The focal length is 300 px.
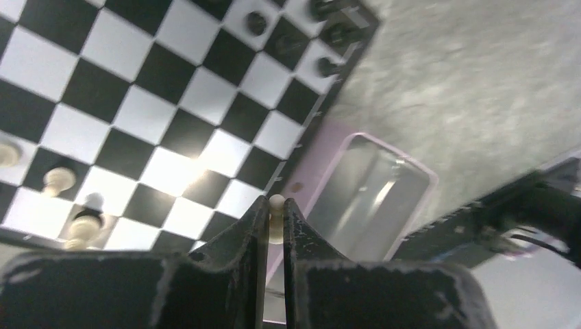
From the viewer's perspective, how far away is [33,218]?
0.666 feet

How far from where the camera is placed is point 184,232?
0.25 metres

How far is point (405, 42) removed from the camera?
0.896ft

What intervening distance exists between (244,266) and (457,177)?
369 millimetres

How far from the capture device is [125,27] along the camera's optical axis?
183 mm

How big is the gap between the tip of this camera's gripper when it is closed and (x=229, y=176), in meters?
0.10

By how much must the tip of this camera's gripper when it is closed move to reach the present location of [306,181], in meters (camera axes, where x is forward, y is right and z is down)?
(0.104, 0.020, -0.004)

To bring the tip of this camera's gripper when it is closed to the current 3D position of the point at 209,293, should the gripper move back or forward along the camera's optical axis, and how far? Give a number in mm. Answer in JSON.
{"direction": "back", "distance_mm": 103}

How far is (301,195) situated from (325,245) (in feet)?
0.55

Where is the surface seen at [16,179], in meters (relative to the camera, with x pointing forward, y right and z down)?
(0.191, -0.178, 0.008)

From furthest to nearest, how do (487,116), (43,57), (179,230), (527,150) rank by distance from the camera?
(527,150) → (487,116) → (179,230) → (43,57)

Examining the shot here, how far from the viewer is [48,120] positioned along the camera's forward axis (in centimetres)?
18.6

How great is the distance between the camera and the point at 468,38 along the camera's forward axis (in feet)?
0.97

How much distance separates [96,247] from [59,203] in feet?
0.14

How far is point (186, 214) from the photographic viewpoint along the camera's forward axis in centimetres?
24.1

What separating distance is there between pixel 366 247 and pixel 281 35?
0.23 metres

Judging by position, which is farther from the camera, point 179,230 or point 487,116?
point 487,116

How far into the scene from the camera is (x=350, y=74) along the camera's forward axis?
249 millimetres

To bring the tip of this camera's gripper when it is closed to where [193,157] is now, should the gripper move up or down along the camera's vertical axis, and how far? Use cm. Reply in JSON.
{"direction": "up", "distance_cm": 2.4}

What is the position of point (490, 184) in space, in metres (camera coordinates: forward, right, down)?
(0.392, 0.268, 0.024)

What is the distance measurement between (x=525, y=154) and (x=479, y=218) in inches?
4.16

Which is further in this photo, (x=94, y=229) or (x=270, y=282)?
(x=270, y=282)

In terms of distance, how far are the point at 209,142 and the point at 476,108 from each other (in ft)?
0.98

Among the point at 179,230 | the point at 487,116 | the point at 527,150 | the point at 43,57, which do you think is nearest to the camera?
the point at 43,57

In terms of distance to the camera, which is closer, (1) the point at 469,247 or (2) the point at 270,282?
(2) the point at 270,282

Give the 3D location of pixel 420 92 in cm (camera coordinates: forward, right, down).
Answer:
(29.9, 13.3, -7.5)

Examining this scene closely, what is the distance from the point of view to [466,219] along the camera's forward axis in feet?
1.31
